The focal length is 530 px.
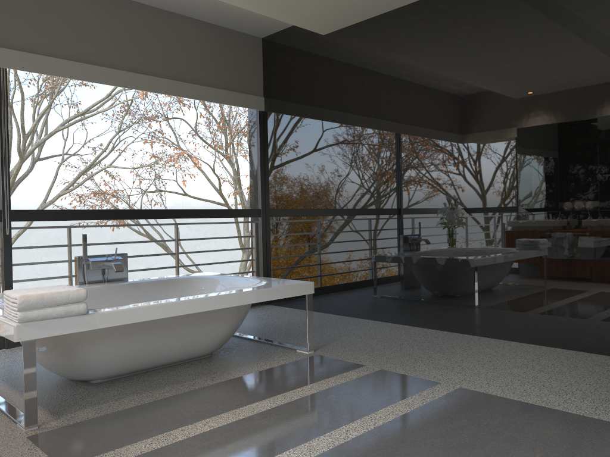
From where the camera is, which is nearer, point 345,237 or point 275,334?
point 275,334

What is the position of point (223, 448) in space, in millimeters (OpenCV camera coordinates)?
(-341, 944, 2213)

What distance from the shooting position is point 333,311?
5239 mm

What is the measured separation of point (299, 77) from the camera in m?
5.51

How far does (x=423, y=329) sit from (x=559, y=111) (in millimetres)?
2004

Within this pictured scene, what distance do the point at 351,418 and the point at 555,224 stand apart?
2.17m

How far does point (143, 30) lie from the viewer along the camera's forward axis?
492cm

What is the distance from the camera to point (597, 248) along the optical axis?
3.53 metres

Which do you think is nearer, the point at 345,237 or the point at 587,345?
the point at 587,345

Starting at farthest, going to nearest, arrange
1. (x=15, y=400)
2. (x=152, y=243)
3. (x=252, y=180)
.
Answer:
(x=252, y=180), (x=152, y=243), (x=15, y=400)

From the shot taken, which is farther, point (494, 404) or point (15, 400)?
point (15, 400)

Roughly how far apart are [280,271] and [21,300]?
139 inches

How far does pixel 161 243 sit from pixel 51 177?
1429 centimetres

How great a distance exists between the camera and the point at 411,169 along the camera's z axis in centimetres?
456

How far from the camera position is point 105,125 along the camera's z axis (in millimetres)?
6352

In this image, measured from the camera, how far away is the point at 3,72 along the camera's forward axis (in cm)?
410

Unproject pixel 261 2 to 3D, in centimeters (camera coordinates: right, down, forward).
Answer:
(-36, -185, 443)

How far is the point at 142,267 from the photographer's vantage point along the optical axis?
6385 millimetres

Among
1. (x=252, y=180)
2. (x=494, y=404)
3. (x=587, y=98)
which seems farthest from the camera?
(x=252, y=180)

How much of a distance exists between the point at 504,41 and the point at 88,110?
14656 mm

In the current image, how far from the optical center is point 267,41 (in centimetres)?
586

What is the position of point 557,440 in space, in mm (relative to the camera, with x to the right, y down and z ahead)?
(1058, 911, 2216)

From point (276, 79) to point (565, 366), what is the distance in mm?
3998
